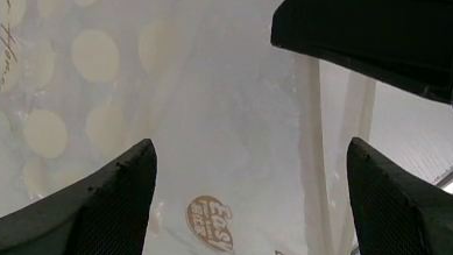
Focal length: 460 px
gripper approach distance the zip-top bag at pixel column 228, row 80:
0.135 m
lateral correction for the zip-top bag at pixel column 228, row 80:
Left
